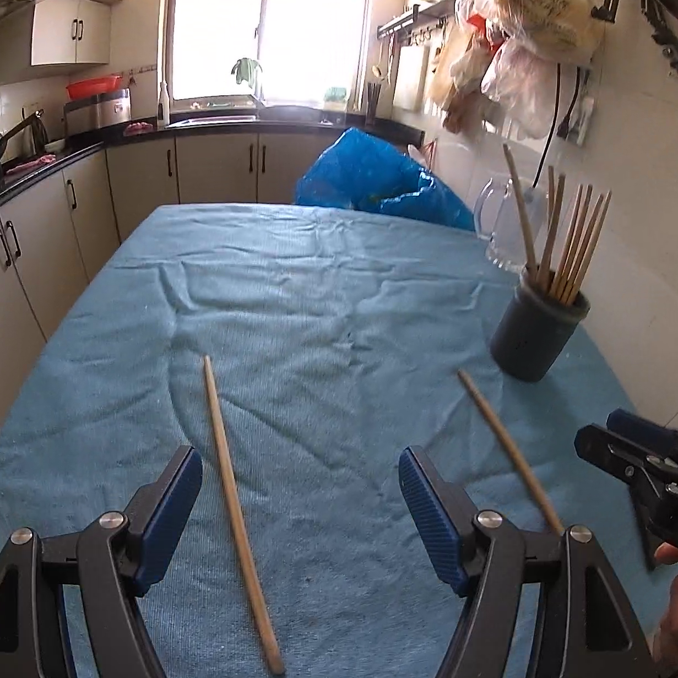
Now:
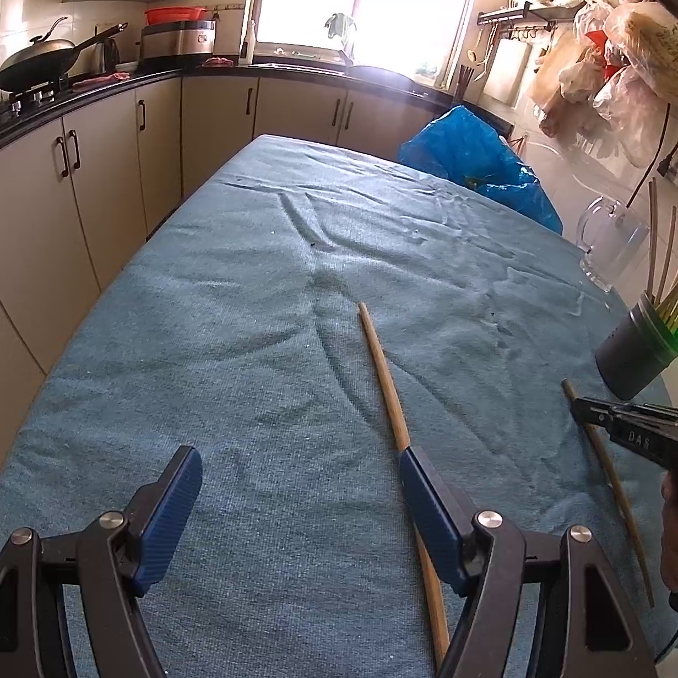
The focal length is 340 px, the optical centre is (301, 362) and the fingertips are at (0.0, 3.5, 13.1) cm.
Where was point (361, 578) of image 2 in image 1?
[193, 578]
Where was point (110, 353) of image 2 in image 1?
[27, 426]
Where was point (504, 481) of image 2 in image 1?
[344, 493]
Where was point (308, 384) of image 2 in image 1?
[156, 431]
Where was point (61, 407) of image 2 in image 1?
out of view
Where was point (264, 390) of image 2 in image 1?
[124, 440]
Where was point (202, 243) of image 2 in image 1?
[91, 328]
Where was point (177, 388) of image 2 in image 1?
[67, 445]
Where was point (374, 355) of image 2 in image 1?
[210, 399]
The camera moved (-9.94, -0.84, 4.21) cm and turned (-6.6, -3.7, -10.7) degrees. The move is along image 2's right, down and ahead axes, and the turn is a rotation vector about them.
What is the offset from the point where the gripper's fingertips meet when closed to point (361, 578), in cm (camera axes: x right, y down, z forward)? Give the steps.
Match in image 1: (193, 578)
Lens distortion: too large to triangulate
Depth ≈ 13.3 cm
Right of the camera ≈ 2.8 cm
Down from the camera ≈ 10.0 cm
Offset = (right, down, depth) - fingertips = (2.8, 10.0, 13.3) - (0.0, 3.5, 13.1) = (2.8, 6.5, 0.2) cm
Between the fingers? no
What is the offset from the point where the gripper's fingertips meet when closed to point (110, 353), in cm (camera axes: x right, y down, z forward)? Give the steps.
Match in image 1: (27, 426)
Lens distortion: too large to triangulate
Depth ≈ 18.0 cm
Right of the camera ≈ -11.4 cm
Down from the camera ≈ -0.5 cm
Offset = (right, down, depth) - fingertips = (-11.4, -0.5, 18.0) - (0.0, 3.5, 13.1) = (-11.4, -4.0, 4.9) cm
Between the fingers? no
